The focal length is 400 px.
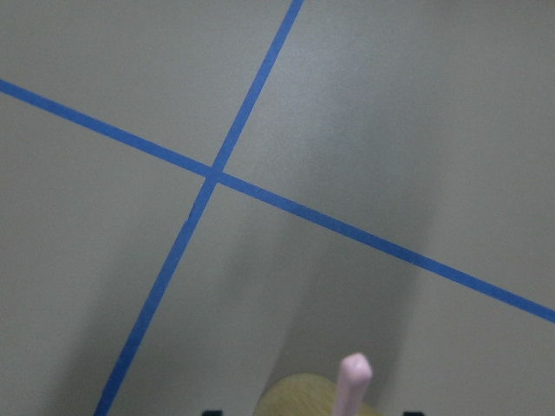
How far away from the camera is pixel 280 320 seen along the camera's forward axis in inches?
12.26

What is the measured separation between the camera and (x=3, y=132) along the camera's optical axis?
1.059ft

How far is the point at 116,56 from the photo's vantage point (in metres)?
0.350

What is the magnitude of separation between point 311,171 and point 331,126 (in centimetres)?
4.6

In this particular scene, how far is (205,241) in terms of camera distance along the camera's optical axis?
32.0 cm

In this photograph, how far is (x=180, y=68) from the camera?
354 mm

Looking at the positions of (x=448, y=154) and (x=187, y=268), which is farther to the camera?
(x=448, y=154)

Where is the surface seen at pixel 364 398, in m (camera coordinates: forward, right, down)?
(0.304, 0.065, 0.145)

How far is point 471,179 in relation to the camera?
0.361 metres

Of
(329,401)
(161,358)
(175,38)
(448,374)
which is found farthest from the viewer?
(175,38)

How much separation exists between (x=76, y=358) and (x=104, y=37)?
267 mm

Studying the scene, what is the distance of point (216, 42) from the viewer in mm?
365

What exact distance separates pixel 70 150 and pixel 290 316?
0.222m

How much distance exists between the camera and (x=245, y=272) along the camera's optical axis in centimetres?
31.7

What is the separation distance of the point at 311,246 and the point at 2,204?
244 mm

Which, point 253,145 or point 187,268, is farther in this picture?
point 253,145

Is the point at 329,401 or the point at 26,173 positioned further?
the point at 26,173

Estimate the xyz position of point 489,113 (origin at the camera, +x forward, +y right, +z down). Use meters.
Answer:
(0.380, 0.200, -0.088)

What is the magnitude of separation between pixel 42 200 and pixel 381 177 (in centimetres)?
27.8

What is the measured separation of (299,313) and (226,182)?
121mm

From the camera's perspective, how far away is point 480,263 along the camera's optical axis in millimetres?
342

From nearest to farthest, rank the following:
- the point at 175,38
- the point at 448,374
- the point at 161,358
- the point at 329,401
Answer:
1. the point at 329,401
2. the point at 161,358
3. the point at 448,374
4. the point at 175,38

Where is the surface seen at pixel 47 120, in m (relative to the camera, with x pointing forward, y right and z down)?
(0.329, -0.190, -0.071)
